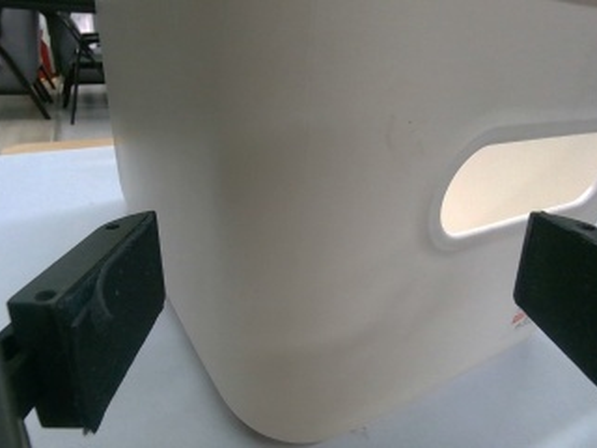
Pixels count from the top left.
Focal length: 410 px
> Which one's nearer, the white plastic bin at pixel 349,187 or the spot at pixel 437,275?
The white plastic bin at pixel 349,187
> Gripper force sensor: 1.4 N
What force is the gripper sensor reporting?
The gripper force sensor reports 1.4 N.
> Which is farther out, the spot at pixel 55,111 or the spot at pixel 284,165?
The spot at pixel 55,111
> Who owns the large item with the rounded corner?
Can't tell from the photo.
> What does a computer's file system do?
It organizes how files are stored, named and found on a storage drive.
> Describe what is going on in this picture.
A large off-white container with a cut-out slot in its side fills most of the view, resting on a pale surface. Two dark gripper fingers reach in from the left and right edges. Some dark furniture legs can be seen in the background at the top left.
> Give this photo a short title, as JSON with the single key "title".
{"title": "Gripper Close to a Pale Container"}
